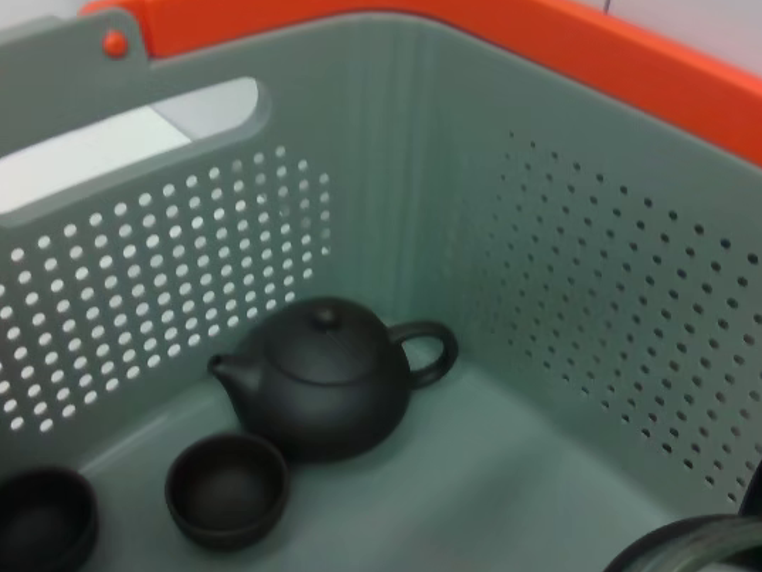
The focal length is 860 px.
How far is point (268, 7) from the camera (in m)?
0.320
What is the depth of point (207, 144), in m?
0.342
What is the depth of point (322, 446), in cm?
36.2
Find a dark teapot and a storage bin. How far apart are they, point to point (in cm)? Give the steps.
Dark teapot: pixel (319, 379), depth ≈ 35.5 cm
Storage bin: pixel (474, 152), depth ≈ 35.7 cm
Gap in the image plane ≈ 11.4 cm
Depth gap = 35.7 - 35.5 = 0.2 cm
Straight-line distance = √(gap in the image plane² + depth gap²) = √(11.4² + 0.2²) = 11.4 cm
